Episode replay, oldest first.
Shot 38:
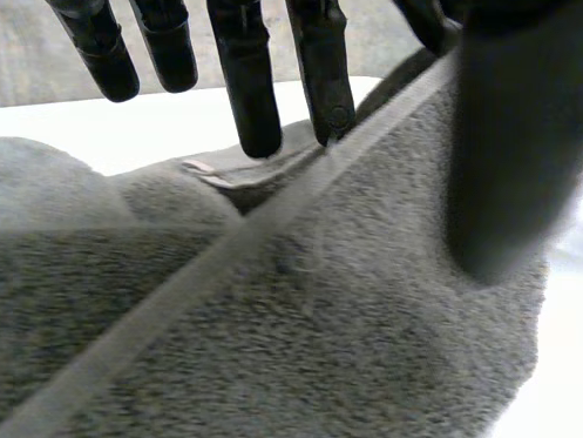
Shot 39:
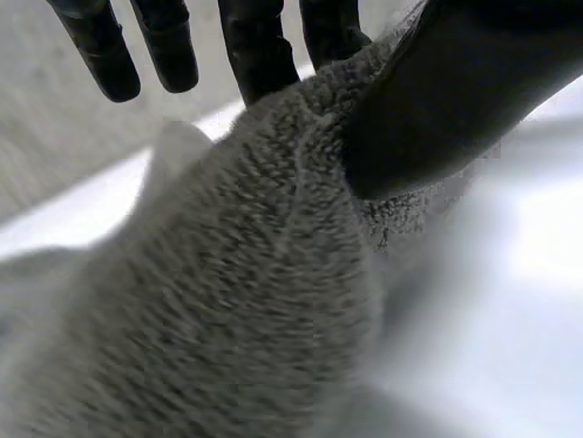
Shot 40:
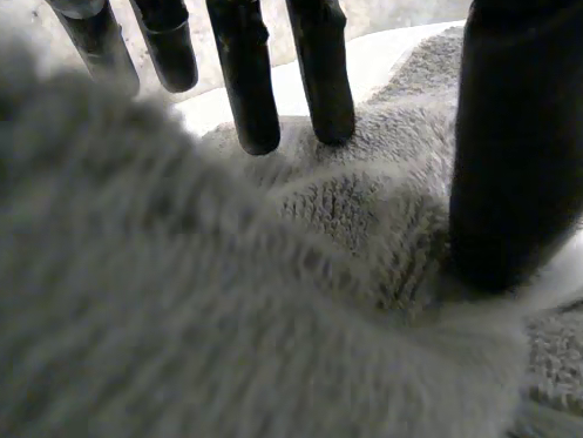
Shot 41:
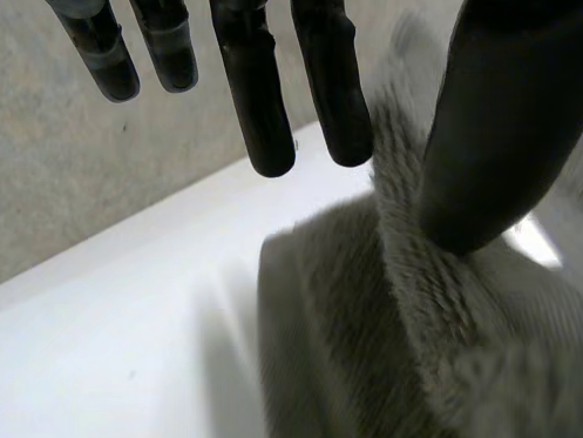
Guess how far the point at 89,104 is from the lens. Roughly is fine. 556 mm
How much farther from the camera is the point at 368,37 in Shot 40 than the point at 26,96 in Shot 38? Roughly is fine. 169 mm
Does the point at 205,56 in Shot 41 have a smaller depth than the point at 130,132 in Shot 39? Yes
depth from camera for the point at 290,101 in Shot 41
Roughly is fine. 623 mm
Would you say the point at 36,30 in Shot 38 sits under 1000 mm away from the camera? Yes
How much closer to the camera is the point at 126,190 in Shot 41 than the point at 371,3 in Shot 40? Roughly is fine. 272 mm
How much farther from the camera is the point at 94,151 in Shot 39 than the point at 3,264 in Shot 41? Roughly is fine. 108 mm
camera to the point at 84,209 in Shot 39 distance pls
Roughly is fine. 559 mm
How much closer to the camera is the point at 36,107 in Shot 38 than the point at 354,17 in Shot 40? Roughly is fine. 225 mm
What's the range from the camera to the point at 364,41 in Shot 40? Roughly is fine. 768 mm
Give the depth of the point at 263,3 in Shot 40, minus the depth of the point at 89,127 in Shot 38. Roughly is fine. 196 mm
